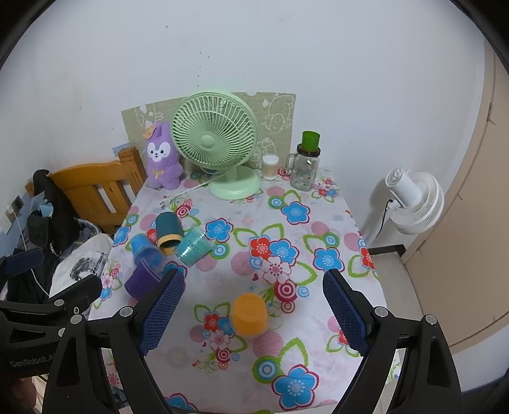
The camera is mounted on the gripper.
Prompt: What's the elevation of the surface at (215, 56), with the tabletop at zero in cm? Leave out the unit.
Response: 41.4

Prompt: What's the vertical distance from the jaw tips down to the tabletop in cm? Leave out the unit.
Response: 27.5

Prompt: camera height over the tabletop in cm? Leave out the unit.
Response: 39.4

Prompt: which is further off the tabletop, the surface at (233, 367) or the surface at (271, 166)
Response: surface at (271, 166)

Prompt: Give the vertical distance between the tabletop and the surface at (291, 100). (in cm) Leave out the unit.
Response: 26.2

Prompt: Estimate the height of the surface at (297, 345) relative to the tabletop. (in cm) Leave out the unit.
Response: 0.0

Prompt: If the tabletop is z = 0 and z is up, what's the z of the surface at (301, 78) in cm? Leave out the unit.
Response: 34.1

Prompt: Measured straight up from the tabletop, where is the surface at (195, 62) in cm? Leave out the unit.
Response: 40.2

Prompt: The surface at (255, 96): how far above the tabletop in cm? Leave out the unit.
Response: 27.2

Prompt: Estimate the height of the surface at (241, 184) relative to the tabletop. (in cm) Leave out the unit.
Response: 2.1

